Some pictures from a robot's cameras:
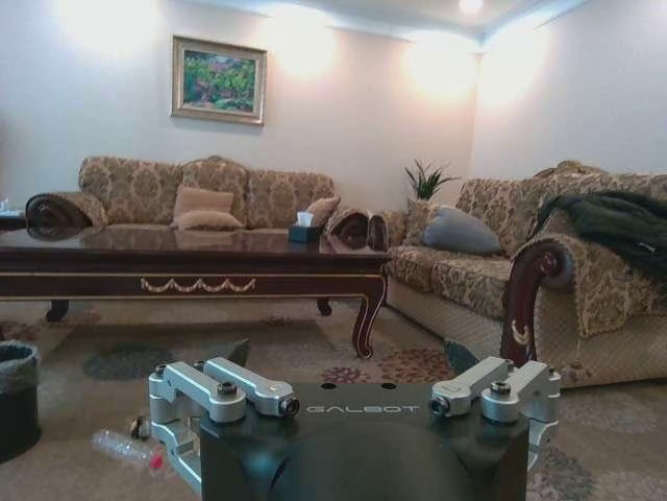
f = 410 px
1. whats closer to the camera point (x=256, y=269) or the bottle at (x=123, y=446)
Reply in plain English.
The bottle at (x=123, y=446) is the nearer one.
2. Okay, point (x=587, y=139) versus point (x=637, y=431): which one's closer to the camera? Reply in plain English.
Point (x=637, y=431) is nearer the lens.
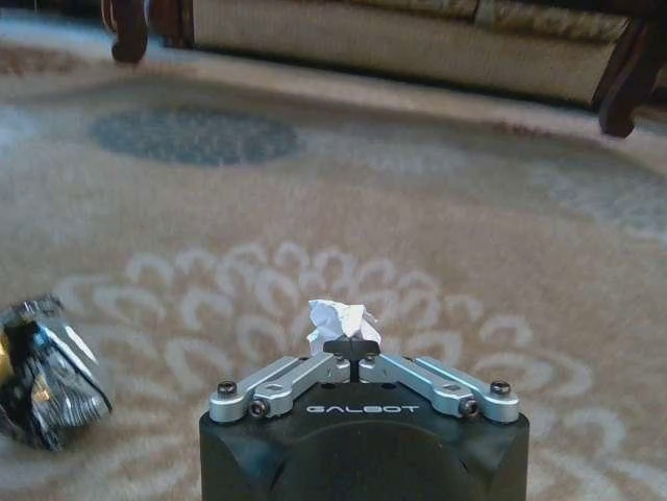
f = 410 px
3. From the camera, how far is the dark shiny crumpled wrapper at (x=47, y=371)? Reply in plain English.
The depth is 0.19 m.
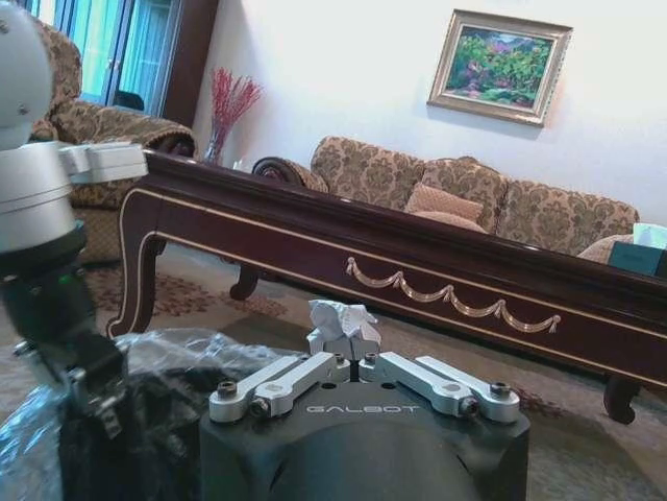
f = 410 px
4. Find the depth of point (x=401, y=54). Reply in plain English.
2.95 m.
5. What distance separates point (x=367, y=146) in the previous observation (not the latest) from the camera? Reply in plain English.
It's about 0.78 m away.
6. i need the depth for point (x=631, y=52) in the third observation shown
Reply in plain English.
Roughly 2.62 m from the viewpoint.
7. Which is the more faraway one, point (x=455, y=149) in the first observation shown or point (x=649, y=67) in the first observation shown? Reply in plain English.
Point (x=455, y=149) in the first observation shown is the farther one.
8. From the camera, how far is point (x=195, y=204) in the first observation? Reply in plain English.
I'd estimate 3.29 m.
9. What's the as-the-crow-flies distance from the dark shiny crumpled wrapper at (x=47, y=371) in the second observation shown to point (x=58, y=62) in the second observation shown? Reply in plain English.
Straight line: 1.30 m.
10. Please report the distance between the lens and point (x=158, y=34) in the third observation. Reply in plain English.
Maybe 2.99 m.
